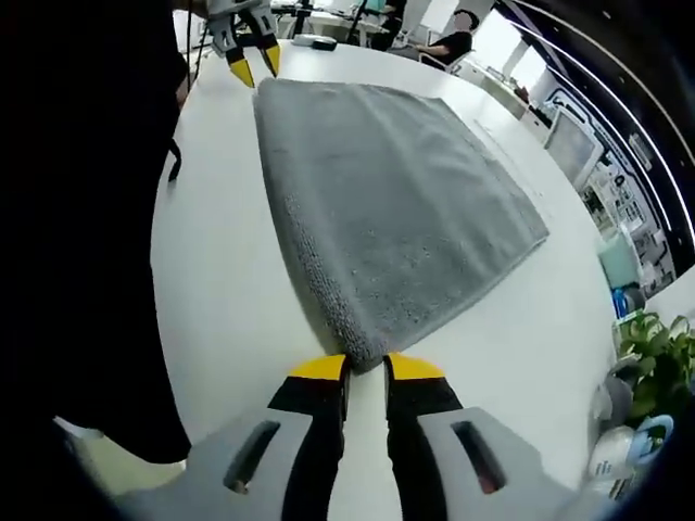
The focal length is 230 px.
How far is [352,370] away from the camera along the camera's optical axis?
12.5 centimetres

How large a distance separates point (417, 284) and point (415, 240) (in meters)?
0.04

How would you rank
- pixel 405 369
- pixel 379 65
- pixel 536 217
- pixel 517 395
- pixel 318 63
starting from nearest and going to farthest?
pixel 405 369 < pixel 517 395 < pixel 536 217 < pixel 318 63 < pixel 379 65

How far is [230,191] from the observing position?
15.7 centimetres

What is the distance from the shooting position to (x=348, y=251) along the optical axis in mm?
159

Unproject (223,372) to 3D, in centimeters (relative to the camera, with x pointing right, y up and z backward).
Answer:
(-7.9, -6.9, -10.1)

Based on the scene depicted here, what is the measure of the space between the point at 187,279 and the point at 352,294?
0.366ft

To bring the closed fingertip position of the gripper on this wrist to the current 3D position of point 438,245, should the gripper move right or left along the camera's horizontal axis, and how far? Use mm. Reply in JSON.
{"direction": "right", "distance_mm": 53}

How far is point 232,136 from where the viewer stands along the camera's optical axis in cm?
18.6

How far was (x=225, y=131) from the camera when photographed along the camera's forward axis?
186 millimetres

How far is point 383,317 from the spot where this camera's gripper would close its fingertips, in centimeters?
2.2

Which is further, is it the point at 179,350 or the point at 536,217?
the point at 536,217

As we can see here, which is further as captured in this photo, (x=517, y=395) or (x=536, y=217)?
(x=536, y=217)

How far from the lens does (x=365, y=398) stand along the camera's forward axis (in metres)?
0.12

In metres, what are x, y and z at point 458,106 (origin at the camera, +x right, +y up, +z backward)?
(0.235, 0.352, -0.435)

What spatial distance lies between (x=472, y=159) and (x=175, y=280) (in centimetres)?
37.3

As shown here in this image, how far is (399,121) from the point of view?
0.27m

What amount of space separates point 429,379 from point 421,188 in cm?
17.9

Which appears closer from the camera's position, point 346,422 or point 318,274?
point 346,422

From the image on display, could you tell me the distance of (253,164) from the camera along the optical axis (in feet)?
0.58

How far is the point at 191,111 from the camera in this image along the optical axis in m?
0.19

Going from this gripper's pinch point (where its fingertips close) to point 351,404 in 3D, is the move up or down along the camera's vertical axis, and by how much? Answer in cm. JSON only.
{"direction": "down", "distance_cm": 3.4}

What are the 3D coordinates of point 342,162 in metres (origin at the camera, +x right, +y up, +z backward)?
(-0.017, 0.084, -0.200)

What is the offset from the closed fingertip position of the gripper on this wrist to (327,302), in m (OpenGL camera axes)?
(-0.032, 0.025, -0.011)

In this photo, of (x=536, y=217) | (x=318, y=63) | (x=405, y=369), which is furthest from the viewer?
(x=318, y=63)

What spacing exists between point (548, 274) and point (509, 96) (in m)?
3.23

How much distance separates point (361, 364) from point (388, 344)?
0.02m
